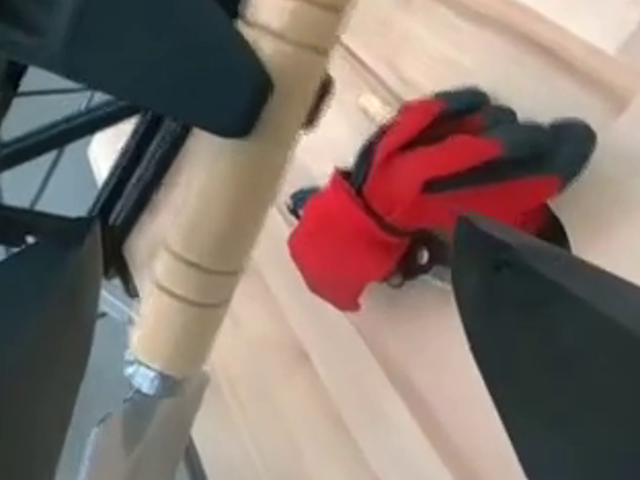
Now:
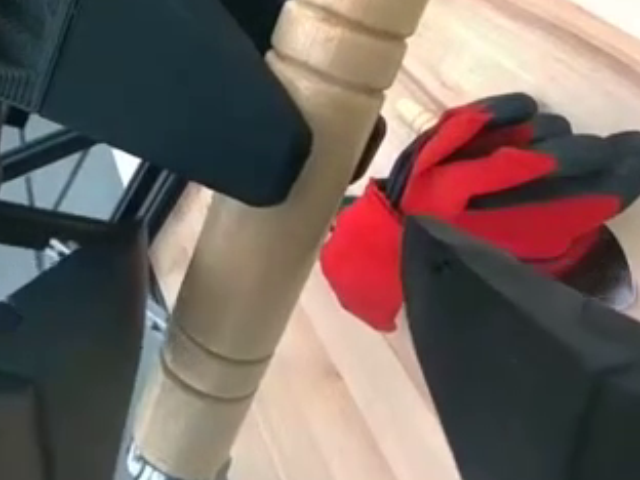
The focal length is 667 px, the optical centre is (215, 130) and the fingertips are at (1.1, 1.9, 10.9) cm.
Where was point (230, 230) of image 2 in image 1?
[208, 164]
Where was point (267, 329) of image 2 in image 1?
[239, 246]
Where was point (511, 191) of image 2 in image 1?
[462, 175]
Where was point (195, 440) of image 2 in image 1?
[179, 341]
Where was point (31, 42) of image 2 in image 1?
[46, 13]
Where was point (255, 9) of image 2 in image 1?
out of view
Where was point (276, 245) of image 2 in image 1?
[245, 172]
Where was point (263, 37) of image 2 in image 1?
[232, 7]
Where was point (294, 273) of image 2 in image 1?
[262, 197]
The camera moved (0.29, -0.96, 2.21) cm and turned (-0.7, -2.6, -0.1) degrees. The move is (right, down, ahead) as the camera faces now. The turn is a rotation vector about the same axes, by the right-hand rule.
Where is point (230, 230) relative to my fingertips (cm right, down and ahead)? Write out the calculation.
Same point in image 1: (208, 164)
Lens distortion: small
Corrected for the turn = (208, 164) rotated by (0.7, 2.6, 0.1) degrees = (238, 156)
Shift in y = 156 - 230 = -74 px
Pixels from centre = 156 - 130 = 26 px
Depth = (focal length * move down - pixels from centre * move ahead) / shift = (667 * (-0.96) - 26 * 2.21) / (-74) = (-640.32 - 57.46) / (-74) = -697.78 / (-74) = 9.4 cm
Right of the camera = (x - centre x) * depth / focal length = (230 - 215) * 9.4 / 667 = 0.2 cm
Down from the camera = (y - centre y) * depth / focal length = (230 - 130) * 9.4 / 667 = 1.4 cm
From the fingertips = (right, down, depth) - fingertips = (0.2, 1.4, 9.4) - (1.1, 1.9, 10.9) = (-0.9, -0.5, -1.5) cm
Would the fingertips close on that exact spot? yes
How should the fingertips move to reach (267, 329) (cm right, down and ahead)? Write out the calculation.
Same point in image 1: (239, 246)
Lens distortion: small
Corrected for the turn = (239, 246) rotated by (0.7, 2.6, 0.1) degrees = (269, 238)
Shift in y = 238 - 329 = -91 px
Pixels from centre = 238 - 130 = 108 px
Depth = (focal length * move down - pixels from centre * move ahead) / shift = (667 * (-0.96) - 108 * 2.21) / (-91) = (-640.32 - 238.68) / (-91) = -879 / (-91) = 9.7 cm
Right of the camera = (x - centre x) * depth / focal length = (267 - 215) * 9.7 / 667 = 0.8 cm
Down from the camera = (y - centre y) * depth / focal length = (329 - 130) * 9.7 / 667 = 2.9 cm
From the fingertips = (right, down, depth) - fingertips = (0.8, 2.9, 9.7) - (1.1, 1.9, 10.9) = (-0.3, 1.0, -1.2) cm
Would the fingertips close on that exact spot? yes
